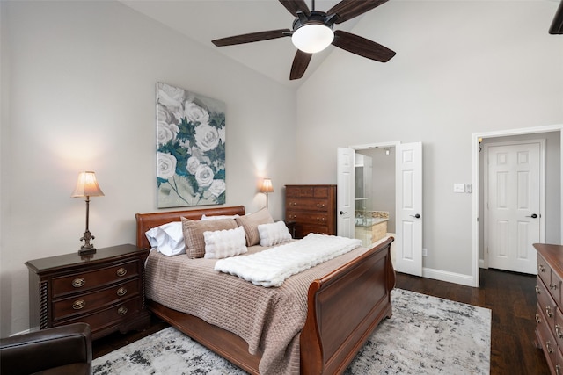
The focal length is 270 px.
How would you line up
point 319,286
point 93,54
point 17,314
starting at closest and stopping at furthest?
point 319,286, point 17,314, point 93,54

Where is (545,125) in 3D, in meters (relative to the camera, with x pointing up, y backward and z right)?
(0.76, -3.24, 3.23)

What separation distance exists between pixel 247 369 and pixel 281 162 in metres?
3.71

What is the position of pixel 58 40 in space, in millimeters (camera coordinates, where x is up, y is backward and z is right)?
(1342, -2424, -2037)

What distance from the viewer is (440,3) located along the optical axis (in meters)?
3.85

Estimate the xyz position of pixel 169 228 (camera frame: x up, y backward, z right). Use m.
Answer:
(-0.45, -2.88, -1.22)

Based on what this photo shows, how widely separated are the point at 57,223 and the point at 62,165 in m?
0.53

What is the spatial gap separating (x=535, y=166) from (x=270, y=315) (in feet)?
15.0

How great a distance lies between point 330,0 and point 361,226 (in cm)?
401

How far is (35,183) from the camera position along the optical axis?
2.30 meters

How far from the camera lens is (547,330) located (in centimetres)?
190

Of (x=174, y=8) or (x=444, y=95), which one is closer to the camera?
(x=174, y=8)

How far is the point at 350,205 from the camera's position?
4.77 metres

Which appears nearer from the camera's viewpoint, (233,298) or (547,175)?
(233,298)

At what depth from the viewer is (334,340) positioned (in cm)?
181

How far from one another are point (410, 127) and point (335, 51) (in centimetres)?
201

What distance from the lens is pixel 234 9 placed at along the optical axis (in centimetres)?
334

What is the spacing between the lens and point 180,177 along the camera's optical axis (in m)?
3.36

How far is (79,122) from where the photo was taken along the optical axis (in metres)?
2.56

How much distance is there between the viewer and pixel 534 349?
222 cm

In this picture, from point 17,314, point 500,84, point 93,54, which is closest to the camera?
point 17,314

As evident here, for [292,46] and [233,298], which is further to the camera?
[292,46]

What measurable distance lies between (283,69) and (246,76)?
0.77 metres
